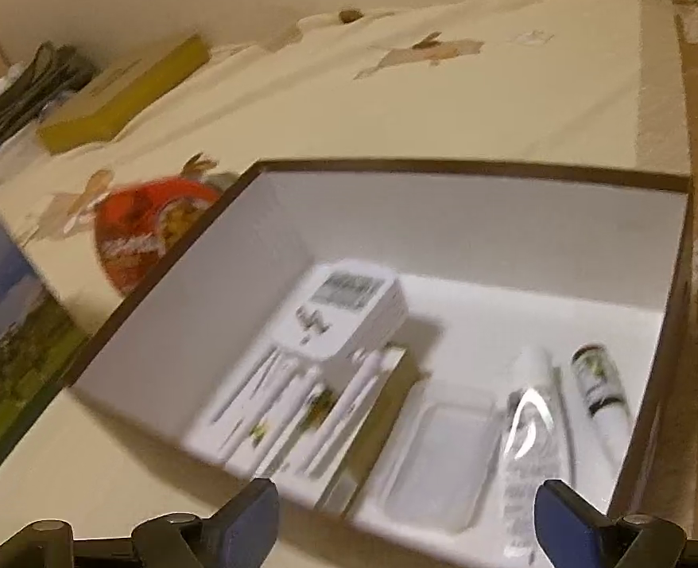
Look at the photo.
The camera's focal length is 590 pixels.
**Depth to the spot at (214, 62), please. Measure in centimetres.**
125.5

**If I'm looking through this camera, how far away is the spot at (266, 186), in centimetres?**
49.4

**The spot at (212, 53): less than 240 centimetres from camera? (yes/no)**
Yes

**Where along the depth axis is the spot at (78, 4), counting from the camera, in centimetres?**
138.1

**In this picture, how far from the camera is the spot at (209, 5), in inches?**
48.9

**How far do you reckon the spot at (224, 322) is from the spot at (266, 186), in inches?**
4.6

